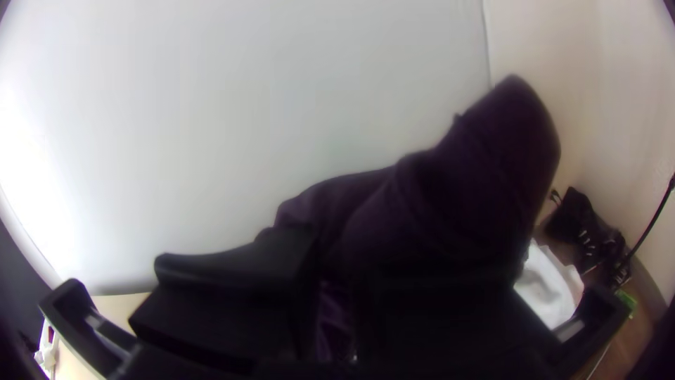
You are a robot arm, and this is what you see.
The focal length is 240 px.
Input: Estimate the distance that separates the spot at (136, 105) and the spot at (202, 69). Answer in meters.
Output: 0.150
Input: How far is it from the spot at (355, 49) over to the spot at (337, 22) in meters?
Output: 0.055
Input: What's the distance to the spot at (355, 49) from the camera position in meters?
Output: 0.375
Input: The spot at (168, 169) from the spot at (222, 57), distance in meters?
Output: 0.233
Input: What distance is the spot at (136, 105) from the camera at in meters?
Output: 0.309
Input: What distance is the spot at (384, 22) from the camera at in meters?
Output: 0.363
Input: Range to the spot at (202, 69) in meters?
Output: 0.324
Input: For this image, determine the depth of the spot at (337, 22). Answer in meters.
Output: 0.347
